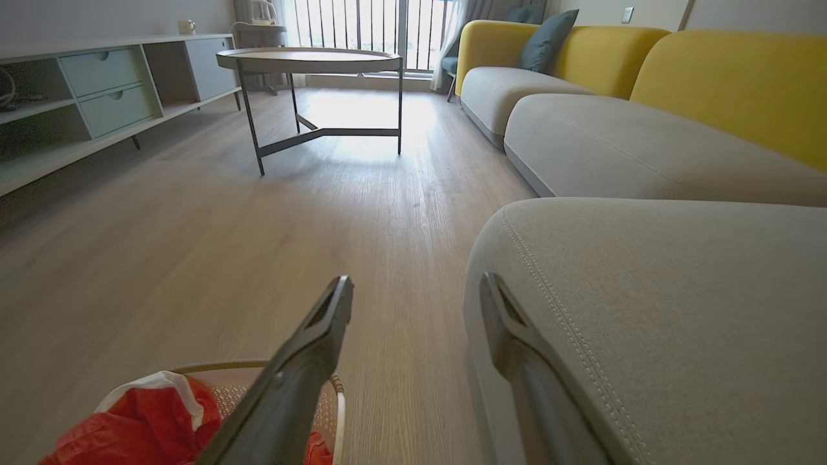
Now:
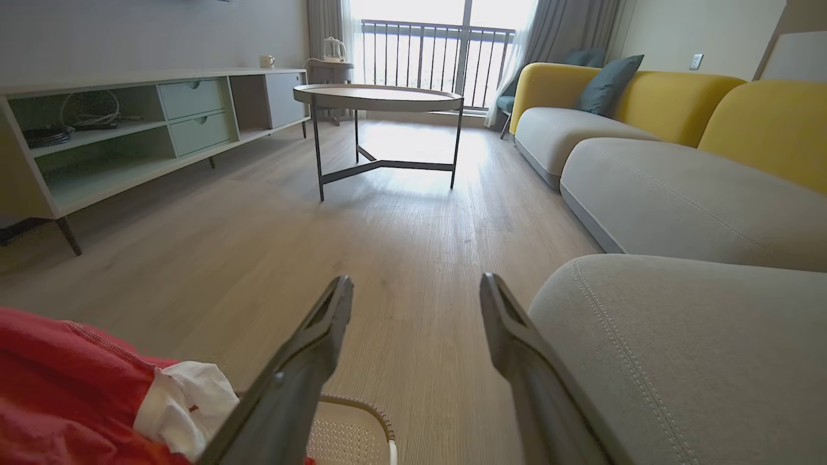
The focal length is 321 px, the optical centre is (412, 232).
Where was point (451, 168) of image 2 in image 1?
[396, 133]
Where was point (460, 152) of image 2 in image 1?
[405, 116]
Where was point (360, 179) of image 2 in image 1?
[302, 149]
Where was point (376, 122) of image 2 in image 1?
[317, 90]
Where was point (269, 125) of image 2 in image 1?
[196, 98]
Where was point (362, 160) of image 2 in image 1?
[303, 130]
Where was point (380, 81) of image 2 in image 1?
[316, 44]
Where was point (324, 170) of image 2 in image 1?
[261, 142]
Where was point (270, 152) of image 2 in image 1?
[201, 127]
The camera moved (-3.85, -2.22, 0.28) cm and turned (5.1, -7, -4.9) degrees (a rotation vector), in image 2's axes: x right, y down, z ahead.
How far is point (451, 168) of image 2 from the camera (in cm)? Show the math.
Same point in image 1: (396, 133)
Lens distortion: small
Corrected for the turn = (396, 133) rotated by (-5.1, 7, 4.9) degrees = (442, 164)
Shift in x = 442 - 451 = -9 px, too small to triangulate
Estimated depth: about 170.6 cm
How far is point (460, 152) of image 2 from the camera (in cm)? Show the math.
Same point in image 1: (405, 116)
Lens distortion: small
Corrected for the turn = (405, 116) rotated by (-5.1, 7, 4.9) degrees = (453, 148)
Shift in x = 453 - 460 = -7 px, too small to triangulate
Estimated depth: about 242.6 cm
